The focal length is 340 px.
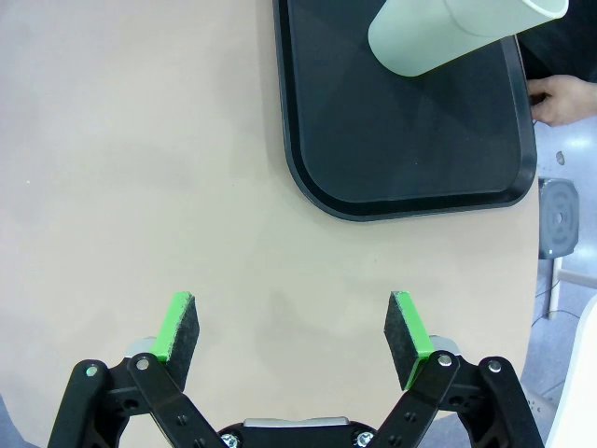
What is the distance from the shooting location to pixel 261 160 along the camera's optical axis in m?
0.260

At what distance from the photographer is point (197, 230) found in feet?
0.841

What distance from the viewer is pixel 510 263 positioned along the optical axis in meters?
0.312

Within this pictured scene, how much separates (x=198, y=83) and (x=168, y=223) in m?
0.115

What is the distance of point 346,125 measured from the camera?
0.265 metres

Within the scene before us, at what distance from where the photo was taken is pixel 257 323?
0.890 ft

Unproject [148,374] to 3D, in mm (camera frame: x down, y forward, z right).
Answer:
(40, 83, -43)

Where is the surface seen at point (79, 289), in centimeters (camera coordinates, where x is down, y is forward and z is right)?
(4.8, 24.2, -18.7)

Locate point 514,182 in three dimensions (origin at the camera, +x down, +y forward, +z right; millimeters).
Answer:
(-53, 301, 225)

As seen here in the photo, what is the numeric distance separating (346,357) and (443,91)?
0.861 ft

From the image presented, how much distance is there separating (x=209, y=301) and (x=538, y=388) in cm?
204.0

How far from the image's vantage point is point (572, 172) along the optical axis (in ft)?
4.446

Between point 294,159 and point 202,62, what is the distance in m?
0.113

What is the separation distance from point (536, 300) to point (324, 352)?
5.217ft

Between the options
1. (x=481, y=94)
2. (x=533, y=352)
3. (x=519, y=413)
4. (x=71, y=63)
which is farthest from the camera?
(x=533, y=352)

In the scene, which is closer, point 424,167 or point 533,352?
point 424,167

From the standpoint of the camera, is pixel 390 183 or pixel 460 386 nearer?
pixel 460 386

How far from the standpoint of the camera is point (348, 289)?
0.282 meters

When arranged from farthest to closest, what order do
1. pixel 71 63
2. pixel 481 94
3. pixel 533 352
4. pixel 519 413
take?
pixel 533 352, pixel 481 94, pixel 71 63, pixel 519 413

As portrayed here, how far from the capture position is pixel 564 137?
52.43 inches

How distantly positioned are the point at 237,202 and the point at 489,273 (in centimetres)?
25.7

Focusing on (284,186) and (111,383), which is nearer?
(111,383)

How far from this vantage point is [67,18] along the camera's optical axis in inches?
8.42
